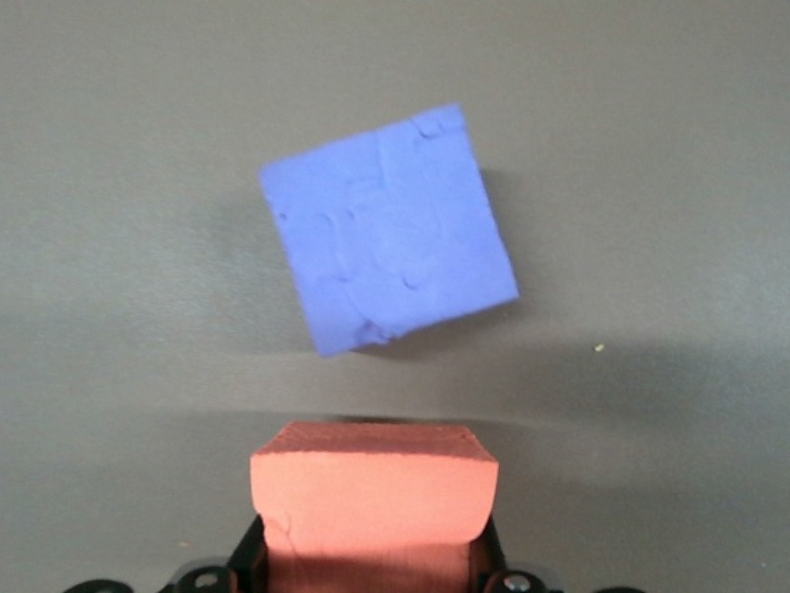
Q1. Would you mind estimating how wide the purple-blue cube is? Give it in inches.
A1. It's about 2.3 inches across.

Q2. What's the 3D distance the purple-blue cube near (388, 230) to the orange block near (374, 489)? Give it in inches.
A2. Looks like 2.9 inches.

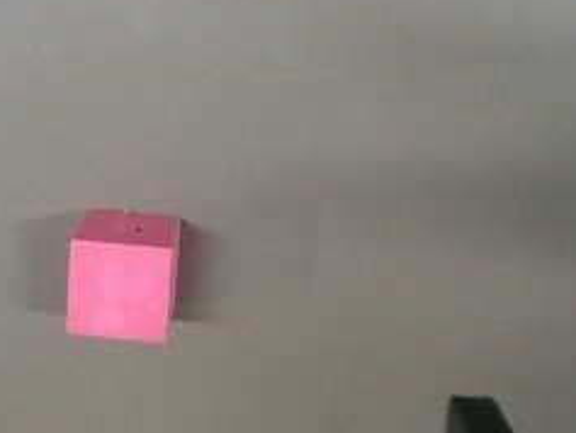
Q3. Would you mind estimating how wide the red-pink cube is? Give it in inches.
A3. It's about 2.5 inches across.

